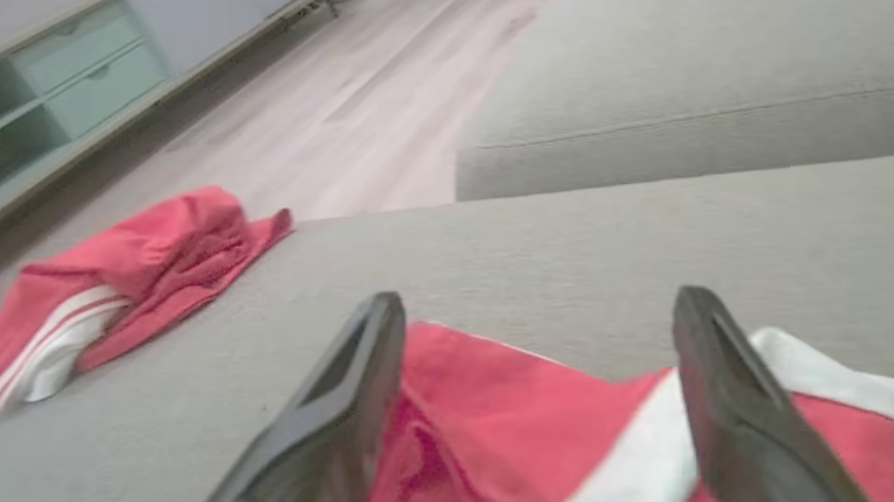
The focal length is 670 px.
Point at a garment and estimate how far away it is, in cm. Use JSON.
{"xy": [94, 300], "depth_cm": 43.9}
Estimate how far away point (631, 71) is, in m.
0.590
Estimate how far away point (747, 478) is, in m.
0.076
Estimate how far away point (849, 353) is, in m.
0.242
